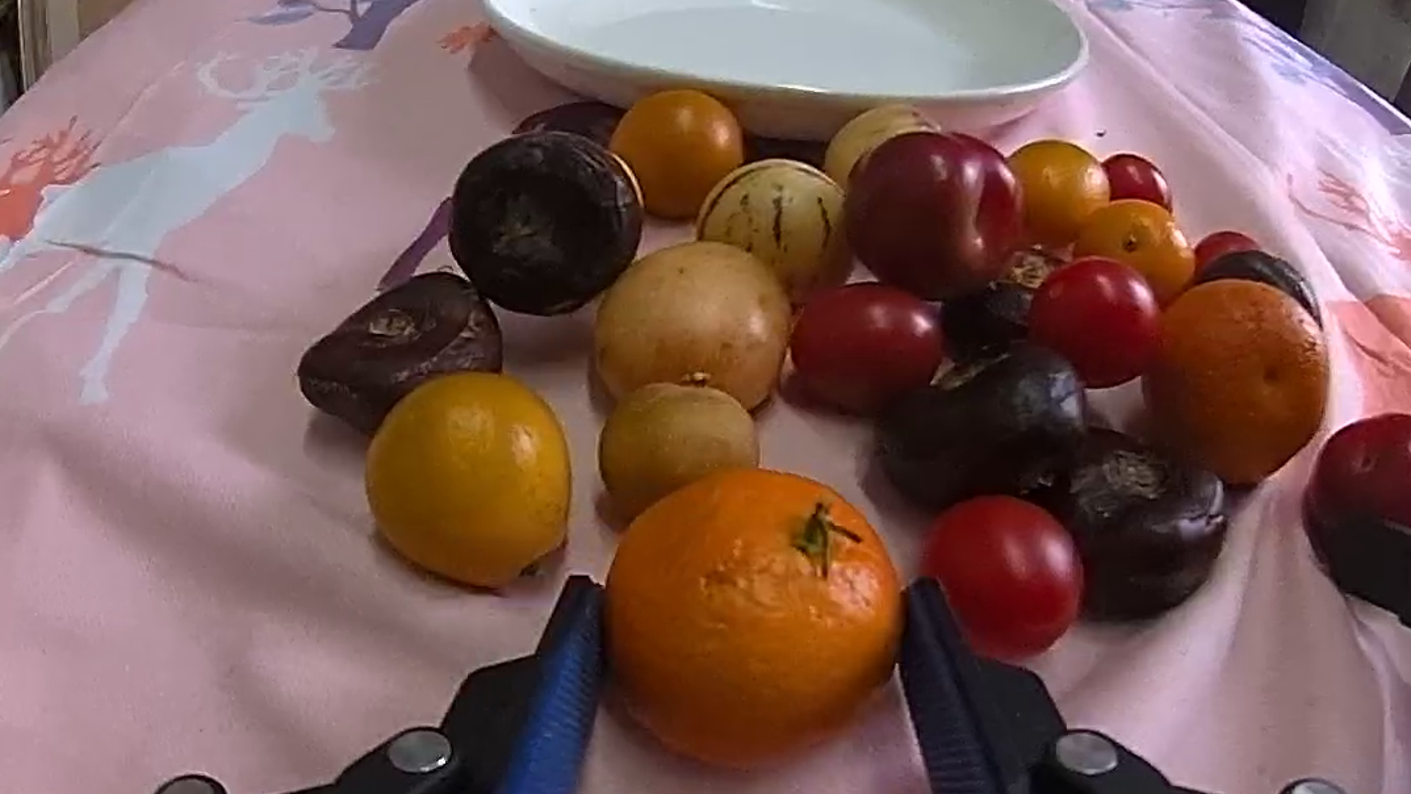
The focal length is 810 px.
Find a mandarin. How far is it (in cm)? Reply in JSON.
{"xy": [753, 617], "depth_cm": 10.1}
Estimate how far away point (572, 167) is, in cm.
16.6
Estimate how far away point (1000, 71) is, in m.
0.316
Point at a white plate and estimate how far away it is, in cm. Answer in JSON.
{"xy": [783, 16], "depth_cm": 35.4}
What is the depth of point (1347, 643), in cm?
13.0
